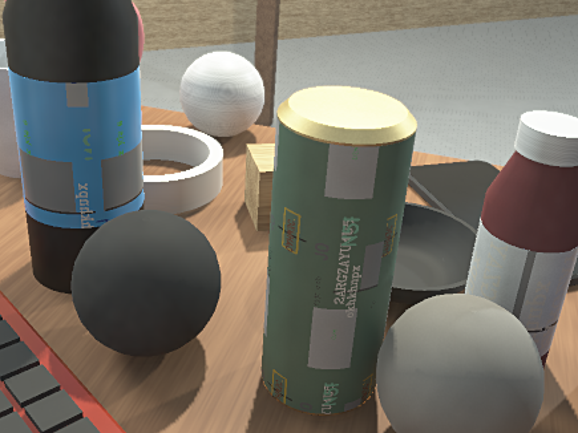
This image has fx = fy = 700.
From where the picture was taken, the ball seen at (146, 283) is about 0.296 m away.
The distance from the camera to point (407, 399) comes out to 0.262 m.
From where the picture was taken, point (274, 271) is about 0.284 m away.
Along the camera's viewing axis, point (28, 113) is 0.329 m out.
Point (412, 238) and point (225, 109) are 0.186 m apart.
Point (172, 380) has a depth from the camera of 0.321 m.
The distance between the lens and point (225, 109) is 0.529 m.
